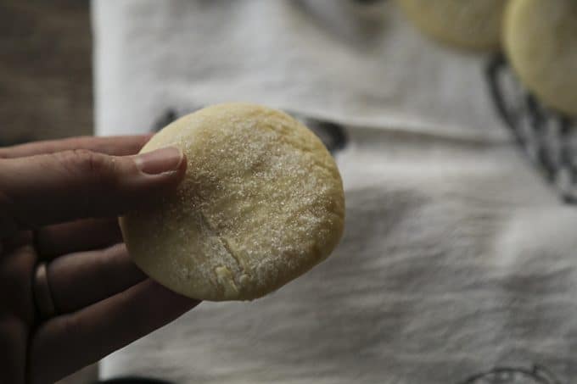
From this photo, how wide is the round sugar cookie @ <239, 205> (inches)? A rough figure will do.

3 inches

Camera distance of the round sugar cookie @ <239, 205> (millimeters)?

258 millimeters

